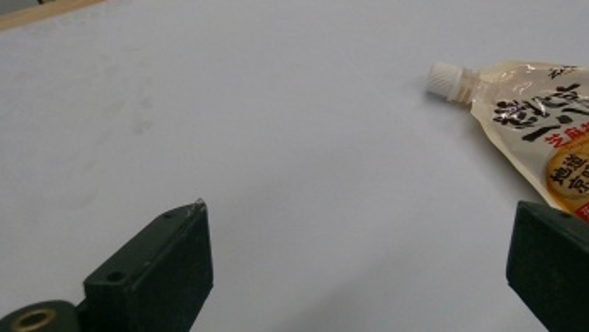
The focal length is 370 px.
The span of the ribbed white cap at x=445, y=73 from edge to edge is 2 centimeters.
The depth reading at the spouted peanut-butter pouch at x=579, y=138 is 17 centimeters.
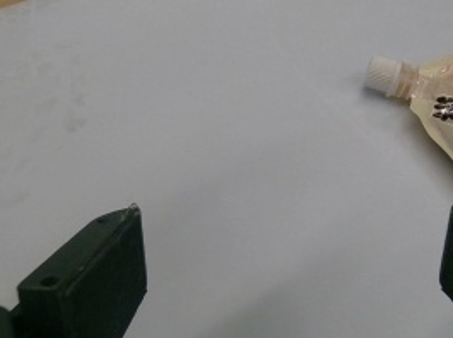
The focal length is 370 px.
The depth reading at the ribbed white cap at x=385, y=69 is 20 centimeters.
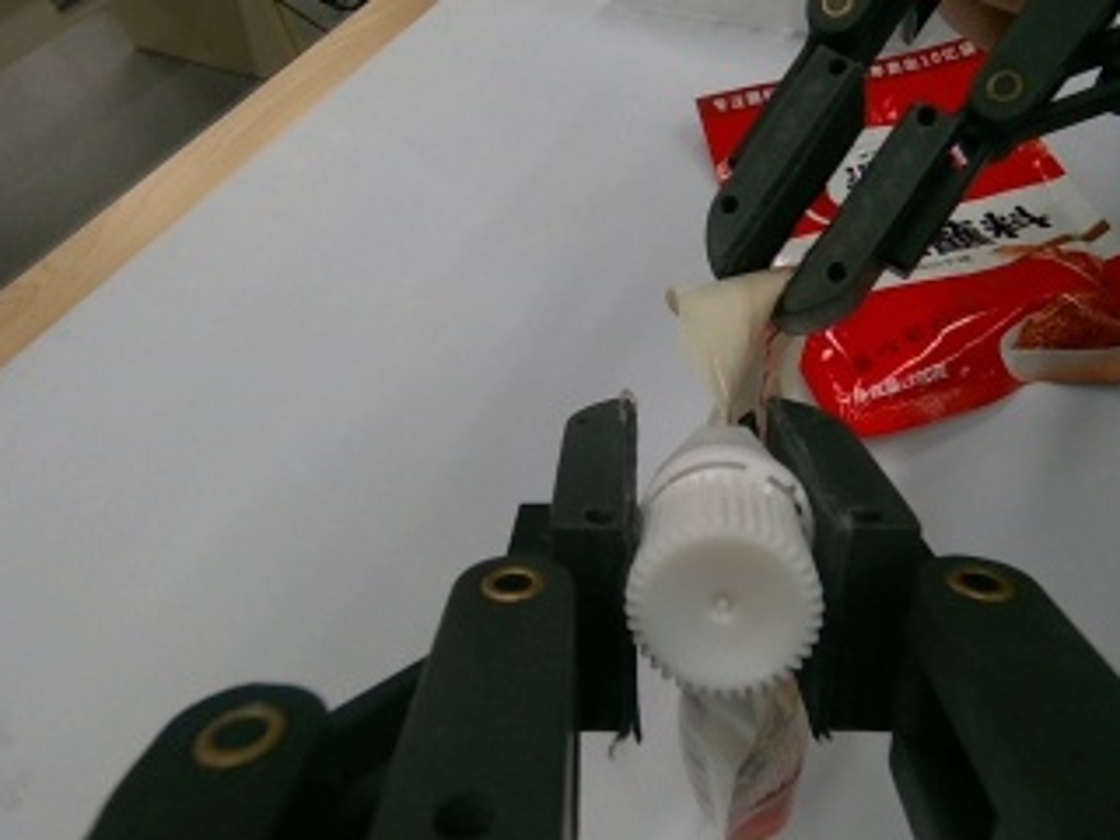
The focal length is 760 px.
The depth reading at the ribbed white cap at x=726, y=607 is 8 centimeters.
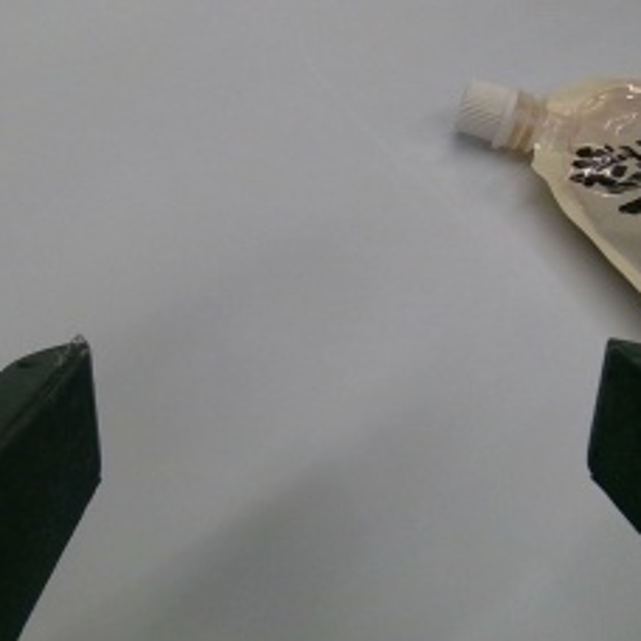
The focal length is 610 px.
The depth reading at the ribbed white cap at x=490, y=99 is 20 centimeters.
